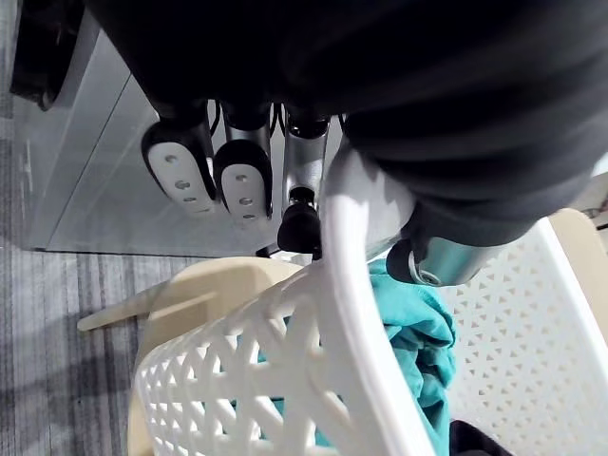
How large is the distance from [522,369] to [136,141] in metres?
0.439

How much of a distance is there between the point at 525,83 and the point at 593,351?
0.255 m

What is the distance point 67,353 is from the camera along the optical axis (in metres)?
0.526

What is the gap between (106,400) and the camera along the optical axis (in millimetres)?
546

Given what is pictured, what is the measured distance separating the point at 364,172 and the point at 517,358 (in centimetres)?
26.5

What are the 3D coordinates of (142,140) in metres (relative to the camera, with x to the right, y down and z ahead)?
(-0.051, -0.029, 0.087)

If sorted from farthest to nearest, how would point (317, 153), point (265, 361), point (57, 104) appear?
point (57, 104) > point (317, 153) > point (265, 361)

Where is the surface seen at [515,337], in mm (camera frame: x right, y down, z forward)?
(169, 84, 238)

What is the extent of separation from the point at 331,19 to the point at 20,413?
71.7 cm

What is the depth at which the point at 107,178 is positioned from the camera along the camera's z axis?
377mm

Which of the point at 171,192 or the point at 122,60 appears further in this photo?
the point at 122,60

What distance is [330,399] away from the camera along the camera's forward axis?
6.2 centimetres

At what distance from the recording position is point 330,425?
0.205 ft

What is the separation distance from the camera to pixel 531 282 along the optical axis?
22.5cm

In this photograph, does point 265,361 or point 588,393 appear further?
point 588,393

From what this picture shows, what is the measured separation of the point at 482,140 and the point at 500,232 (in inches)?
0.99

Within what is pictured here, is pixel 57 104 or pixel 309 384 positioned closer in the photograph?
pixel 309 384

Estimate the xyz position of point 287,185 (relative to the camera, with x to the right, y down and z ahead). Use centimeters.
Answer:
(-1.0, -2.2, 12.2)

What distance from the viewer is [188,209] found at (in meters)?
0.115

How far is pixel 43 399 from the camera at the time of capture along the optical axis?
1.598 ft

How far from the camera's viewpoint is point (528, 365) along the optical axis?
0.235m

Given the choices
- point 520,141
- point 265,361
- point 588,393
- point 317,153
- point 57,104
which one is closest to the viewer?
point 520,141

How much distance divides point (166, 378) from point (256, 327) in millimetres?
112
